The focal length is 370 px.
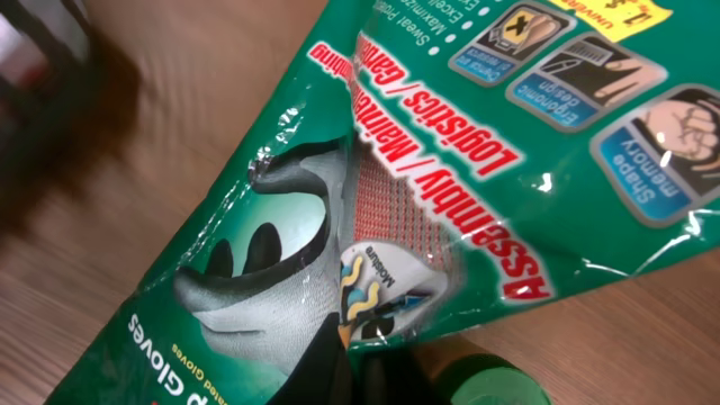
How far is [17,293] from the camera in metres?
0.236

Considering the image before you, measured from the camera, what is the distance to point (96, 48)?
0.265 m

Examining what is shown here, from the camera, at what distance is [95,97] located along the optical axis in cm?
26.0

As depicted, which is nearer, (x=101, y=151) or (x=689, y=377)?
(x=101, y=151)

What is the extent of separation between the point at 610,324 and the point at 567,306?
42 millimetres

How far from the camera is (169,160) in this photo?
0.861 ft

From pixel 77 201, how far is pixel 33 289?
0.204ft

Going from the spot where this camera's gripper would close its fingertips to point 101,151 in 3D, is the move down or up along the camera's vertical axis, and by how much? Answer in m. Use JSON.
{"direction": "up", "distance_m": 0.071}

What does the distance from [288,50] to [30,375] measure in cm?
28.4

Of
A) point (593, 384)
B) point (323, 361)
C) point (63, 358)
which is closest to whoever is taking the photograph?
point (323, 361)

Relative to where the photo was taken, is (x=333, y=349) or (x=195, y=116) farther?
(x=195, y=116)

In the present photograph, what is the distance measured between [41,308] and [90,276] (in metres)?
0.034

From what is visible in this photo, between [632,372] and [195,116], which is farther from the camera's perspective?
[632,372]

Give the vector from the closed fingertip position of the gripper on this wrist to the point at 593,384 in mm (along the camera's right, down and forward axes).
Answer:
(188, 112, 195)

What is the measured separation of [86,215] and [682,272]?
0.481 meters

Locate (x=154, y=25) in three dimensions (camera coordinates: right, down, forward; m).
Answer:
(-0.157, -0.135, 0.275)

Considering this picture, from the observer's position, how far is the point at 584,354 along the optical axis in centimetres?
29.3

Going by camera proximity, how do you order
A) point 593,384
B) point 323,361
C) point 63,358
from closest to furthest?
point 323,361
point 63,358
point 593,384

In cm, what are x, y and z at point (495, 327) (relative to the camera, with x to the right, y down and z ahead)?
(10.5, 9.7, 28.4)

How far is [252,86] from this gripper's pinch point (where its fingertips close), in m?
0.237

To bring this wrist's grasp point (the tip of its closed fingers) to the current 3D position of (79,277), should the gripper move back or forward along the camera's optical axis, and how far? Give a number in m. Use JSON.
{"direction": "forward", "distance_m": 0.147}

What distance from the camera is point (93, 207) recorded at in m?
0.250

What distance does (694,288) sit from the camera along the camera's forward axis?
0.319 m

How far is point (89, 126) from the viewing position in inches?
10.12

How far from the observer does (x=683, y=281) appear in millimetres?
318

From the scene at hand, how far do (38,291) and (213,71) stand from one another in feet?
0.628

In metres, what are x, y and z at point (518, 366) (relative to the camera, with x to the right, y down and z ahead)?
(0.122, 0.127, 0.283)
